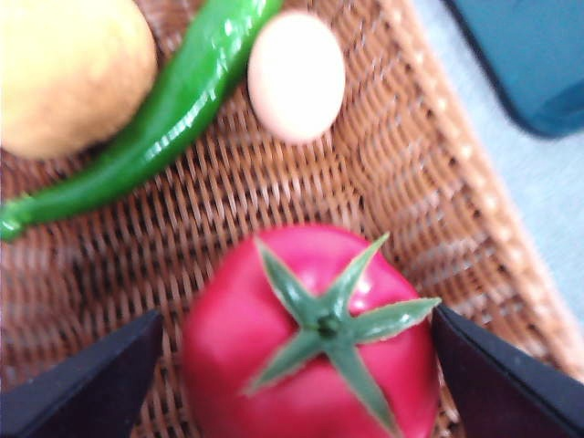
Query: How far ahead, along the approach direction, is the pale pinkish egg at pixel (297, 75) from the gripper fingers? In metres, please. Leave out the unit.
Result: 0.082
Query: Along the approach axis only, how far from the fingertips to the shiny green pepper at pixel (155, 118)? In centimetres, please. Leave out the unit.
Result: 8.0
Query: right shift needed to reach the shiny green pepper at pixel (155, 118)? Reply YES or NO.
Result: NO
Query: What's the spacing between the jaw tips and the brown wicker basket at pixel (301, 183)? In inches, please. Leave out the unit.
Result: 3.7
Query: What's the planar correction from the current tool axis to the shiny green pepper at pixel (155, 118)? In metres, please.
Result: 0.063 to the left / 0.049 up
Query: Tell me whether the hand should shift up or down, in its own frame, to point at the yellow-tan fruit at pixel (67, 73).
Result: up
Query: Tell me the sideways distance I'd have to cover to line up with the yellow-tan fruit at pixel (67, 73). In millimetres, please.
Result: 80 to the left
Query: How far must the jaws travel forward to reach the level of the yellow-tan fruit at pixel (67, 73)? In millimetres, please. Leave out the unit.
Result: 46
